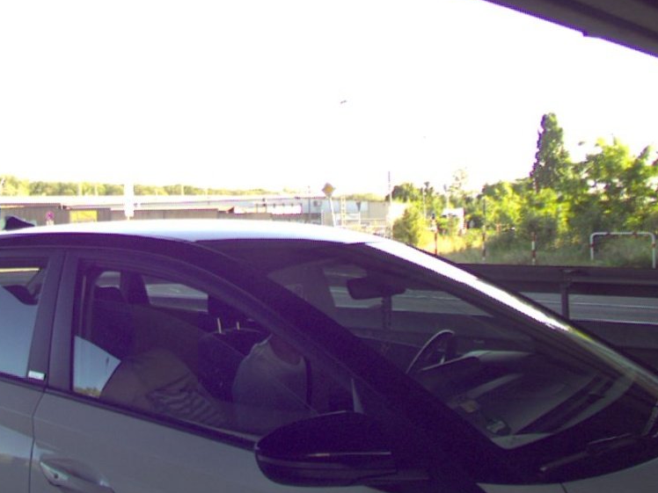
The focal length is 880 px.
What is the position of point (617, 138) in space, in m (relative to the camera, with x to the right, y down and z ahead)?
(15.21, -5.91, 53.31)

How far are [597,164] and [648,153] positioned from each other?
2.56 meters

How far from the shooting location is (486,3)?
1553cm

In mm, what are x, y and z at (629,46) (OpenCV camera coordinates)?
(5982, -4096, 20113)

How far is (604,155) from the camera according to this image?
54.2 meters

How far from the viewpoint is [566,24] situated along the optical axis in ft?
57.8

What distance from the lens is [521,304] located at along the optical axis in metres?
2.89

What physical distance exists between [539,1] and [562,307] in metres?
13.7

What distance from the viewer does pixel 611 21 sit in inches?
748

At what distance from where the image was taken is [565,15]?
16957mm

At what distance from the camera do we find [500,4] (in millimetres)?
15632

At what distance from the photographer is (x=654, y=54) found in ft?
70.4

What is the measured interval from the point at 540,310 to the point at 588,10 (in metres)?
16.3

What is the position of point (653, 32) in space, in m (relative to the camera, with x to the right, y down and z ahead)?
(6.62, -4.50, 20.73)

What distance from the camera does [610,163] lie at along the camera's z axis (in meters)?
53.8
